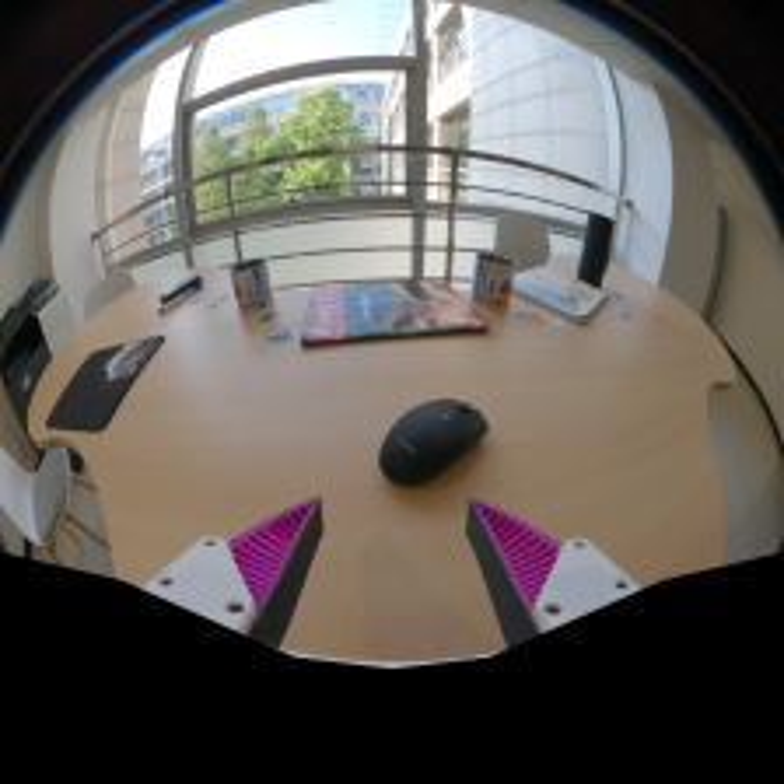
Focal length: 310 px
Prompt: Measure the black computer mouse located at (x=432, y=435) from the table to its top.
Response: roughly 1.5 inches

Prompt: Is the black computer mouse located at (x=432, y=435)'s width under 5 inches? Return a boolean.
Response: true

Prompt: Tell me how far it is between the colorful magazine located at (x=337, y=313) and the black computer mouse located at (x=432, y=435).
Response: roughly 12.0 inches

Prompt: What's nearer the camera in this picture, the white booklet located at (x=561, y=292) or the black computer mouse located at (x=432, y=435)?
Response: the black computer mouse

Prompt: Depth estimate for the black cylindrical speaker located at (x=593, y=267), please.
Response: roughly 25.1 inches

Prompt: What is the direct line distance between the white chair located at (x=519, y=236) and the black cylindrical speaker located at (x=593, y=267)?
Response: roughly 30.9 inches

